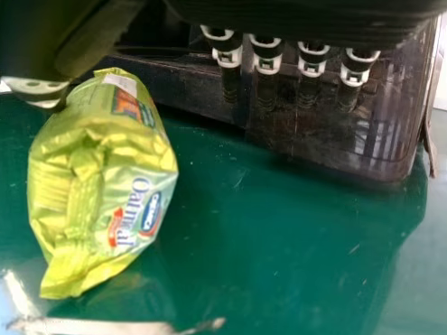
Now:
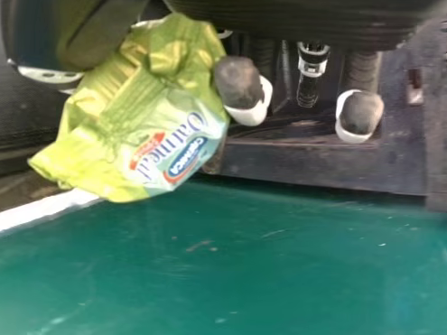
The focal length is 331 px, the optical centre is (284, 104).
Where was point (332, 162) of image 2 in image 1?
[188, 87]
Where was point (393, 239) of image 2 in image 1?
[205, 162]
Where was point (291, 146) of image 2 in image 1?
[159, 67]
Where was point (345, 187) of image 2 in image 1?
[195, 112]
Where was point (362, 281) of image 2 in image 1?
hidden
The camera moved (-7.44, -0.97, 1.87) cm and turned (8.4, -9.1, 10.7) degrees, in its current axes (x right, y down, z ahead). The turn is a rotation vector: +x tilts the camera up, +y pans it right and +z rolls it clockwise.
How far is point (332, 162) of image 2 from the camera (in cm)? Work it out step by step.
In image 1: (188, 87)
Lens distortion: small
Corrected for the turn = (188, 87) rotated by (-8.4, 9.1, -10.7) degrees = (245, 148)
Shift in x = 245 - 332 = -87 px
Pixels from centre = 245 - 284 = -39 px
Depth = (focal length × move right - pixels from centre × move ahead) / shift = (331 × (-7.44) - (-39) × 1.87) / (-87) = (-2462.64 - (-72.93)) / (-87) = -2389.71 / (-87) = 27.5 cm
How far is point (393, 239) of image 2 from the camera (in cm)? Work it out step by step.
In image 1: (205, 162)
Lens distortion: too large to triangulate
Depth ≈ 18.8 cm
